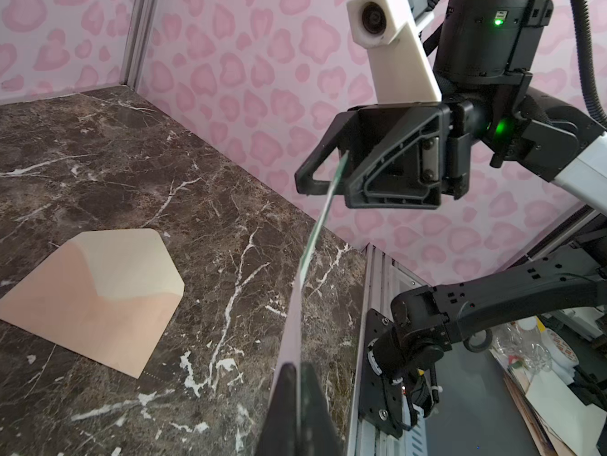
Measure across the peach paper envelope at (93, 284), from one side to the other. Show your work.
True span ≈ 15.5 cm
Opposite edges: (66, 347), (118, 229)
Apparent span = √((118 - 66)² + (347 - 229)²) = 129 px
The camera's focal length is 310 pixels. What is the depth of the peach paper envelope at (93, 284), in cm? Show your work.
Depth = focal length · true span / apparent span = 310 · 15.5 / 129 = 37.2 cm
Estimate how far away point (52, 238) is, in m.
0.392
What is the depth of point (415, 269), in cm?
78.9
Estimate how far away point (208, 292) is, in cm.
45.1
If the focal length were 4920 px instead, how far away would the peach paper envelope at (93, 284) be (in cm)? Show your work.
Depth = focal length · true span / apparent span = 4920 · 15.5 / 129 = 591.2 cm
